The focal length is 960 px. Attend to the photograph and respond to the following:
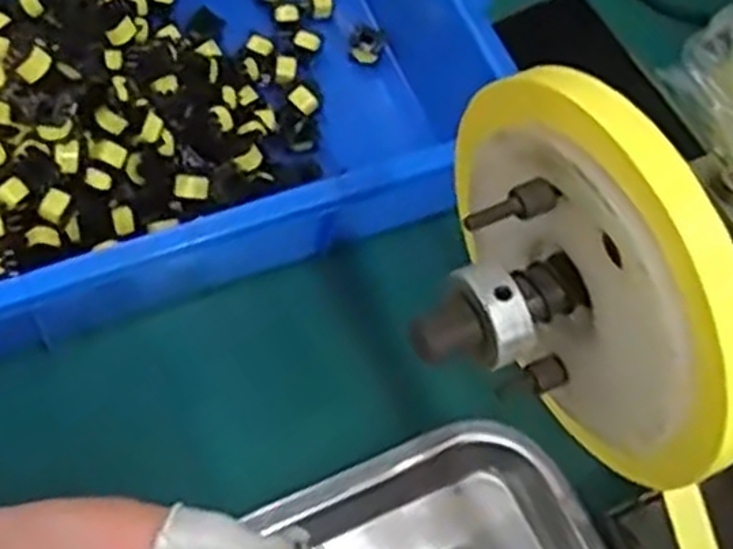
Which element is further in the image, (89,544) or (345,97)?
(345,97)

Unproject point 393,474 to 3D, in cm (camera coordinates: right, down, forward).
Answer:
(1.1, 9.4, 47.6)

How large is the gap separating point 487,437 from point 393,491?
0.052m

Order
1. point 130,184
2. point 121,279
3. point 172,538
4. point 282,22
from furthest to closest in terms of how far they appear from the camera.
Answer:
point 282,22 → point 130,184 → point 121,279 → point 172,538

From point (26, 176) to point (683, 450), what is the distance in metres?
0.301

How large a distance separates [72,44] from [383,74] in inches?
7.35

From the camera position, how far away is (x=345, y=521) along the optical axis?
0.473 m

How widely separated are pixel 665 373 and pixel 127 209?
0.302 m

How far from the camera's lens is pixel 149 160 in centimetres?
48.3

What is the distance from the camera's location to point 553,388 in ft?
1.026

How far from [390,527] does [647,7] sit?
40.0cm

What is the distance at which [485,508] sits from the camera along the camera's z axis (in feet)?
1.587

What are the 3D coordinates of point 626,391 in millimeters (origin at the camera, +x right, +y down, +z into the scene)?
(71, 32, 282)

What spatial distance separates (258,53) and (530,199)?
31.6 cm

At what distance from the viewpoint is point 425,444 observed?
1.571 ft

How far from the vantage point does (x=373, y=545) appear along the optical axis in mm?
474

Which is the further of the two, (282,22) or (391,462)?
(282,22)

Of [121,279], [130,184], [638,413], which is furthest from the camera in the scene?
[130,184]

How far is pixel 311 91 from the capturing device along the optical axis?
0.541 metres

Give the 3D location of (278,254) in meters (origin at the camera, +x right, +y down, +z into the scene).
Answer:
(-0.045, -0.011, 0.491)

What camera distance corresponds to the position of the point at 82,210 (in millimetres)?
464

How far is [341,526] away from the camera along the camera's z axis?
18.59 inches
